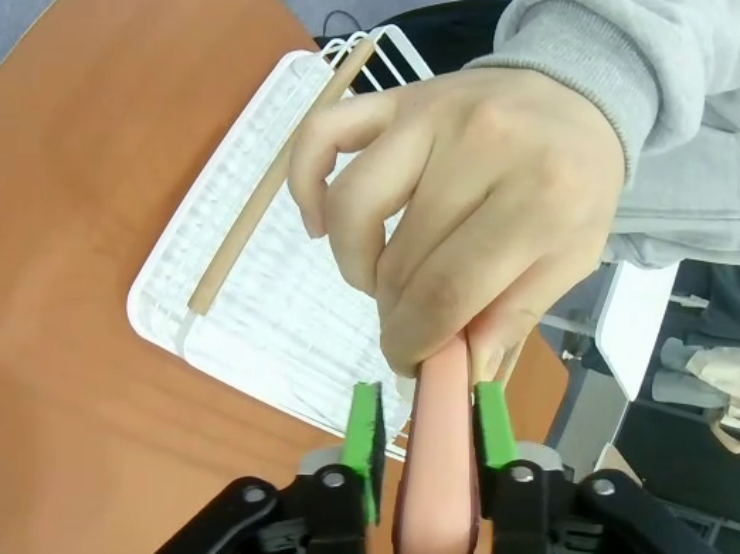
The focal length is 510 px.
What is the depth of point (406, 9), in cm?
164.5
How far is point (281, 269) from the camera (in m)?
0.506
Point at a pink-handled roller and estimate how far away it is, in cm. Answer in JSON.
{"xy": [435, 515], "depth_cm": 10.6}
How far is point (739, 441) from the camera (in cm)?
247.7
